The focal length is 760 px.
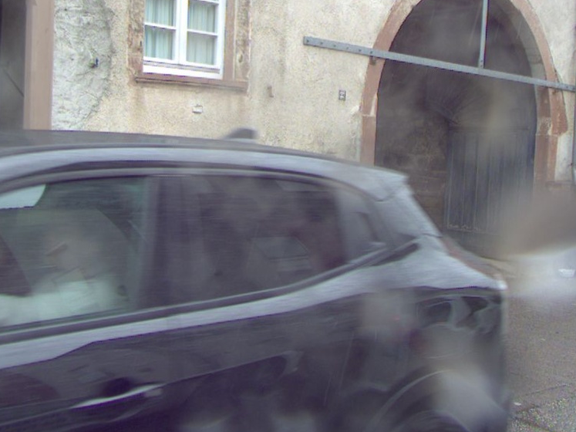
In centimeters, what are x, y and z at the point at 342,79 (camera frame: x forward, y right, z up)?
(830, 58, 143)

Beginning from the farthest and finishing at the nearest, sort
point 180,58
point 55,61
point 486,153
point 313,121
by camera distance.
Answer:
1. point 486,153
2. point 313,121
3. point 180,58
4. point 55,61

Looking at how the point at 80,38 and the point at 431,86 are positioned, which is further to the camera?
the point at 431,86

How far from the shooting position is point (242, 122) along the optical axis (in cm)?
739

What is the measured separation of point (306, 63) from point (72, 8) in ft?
8.88

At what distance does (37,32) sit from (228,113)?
6.75 feet

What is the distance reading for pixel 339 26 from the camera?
815 centimetres

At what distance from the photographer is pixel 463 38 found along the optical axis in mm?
12074

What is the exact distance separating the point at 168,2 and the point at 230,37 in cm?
69

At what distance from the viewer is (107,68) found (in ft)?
20.8

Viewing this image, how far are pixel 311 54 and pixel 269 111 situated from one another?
0.84 meters

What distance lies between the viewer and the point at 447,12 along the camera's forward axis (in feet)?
40.7

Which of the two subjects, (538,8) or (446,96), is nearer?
(538,8)

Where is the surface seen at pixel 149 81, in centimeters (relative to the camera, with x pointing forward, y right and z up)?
(661, -124, 115)

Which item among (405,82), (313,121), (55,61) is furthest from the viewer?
(405,82)

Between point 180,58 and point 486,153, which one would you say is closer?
point 180,58

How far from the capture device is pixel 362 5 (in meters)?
8.36

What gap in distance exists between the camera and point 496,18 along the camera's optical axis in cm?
1136

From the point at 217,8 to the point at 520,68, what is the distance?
5967mm

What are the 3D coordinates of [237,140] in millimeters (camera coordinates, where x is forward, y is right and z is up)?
(7370, -503, 707)

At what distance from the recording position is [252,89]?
7427 mm

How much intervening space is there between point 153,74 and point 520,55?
6744mm

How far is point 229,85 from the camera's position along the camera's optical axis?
725 cm
